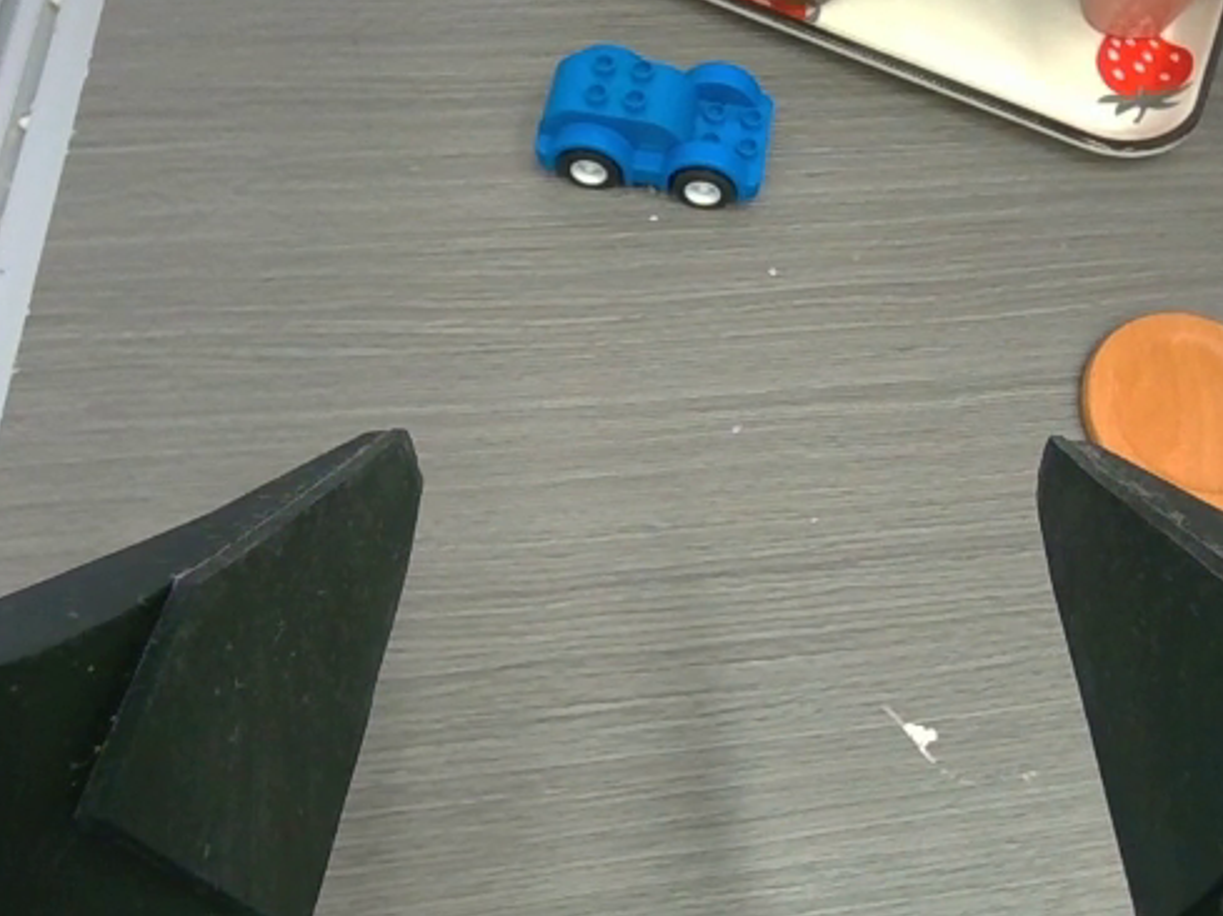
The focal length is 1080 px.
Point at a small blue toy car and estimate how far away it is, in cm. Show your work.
Position in the image: (646, 126)
Edges: (546, 108), (768, 145)
Apparent size = sqrt((768 - 546)^2 + (145 - 108)^2) = 225 px
Real size: about 9.3 cm
Depth = focal length * real size / apparent size = 1080 * 9.3 / 225 = 44.6 cm
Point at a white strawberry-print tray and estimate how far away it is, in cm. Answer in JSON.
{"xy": [954, 13], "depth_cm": 52.9}
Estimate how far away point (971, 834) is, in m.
0.351
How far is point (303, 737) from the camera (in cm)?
11.1
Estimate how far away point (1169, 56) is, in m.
0.525
